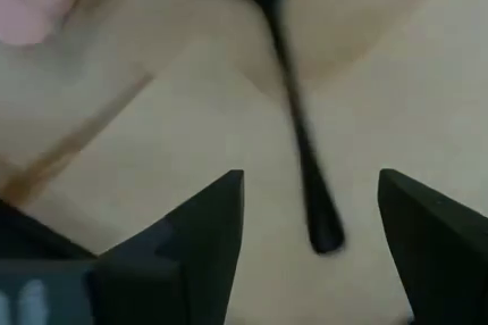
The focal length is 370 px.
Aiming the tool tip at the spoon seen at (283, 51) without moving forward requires ten millimetres left and thirty-four millimetres up.
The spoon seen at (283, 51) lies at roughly one hundred thirty-three millimetres from the camera.
